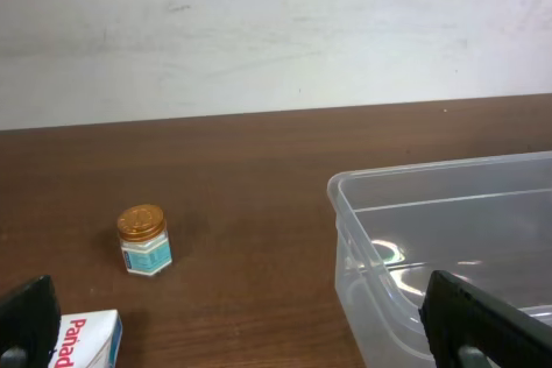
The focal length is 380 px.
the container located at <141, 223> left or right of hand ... left
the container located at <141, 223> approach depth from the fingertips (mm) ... 183
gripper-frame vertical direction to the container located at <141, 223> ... down
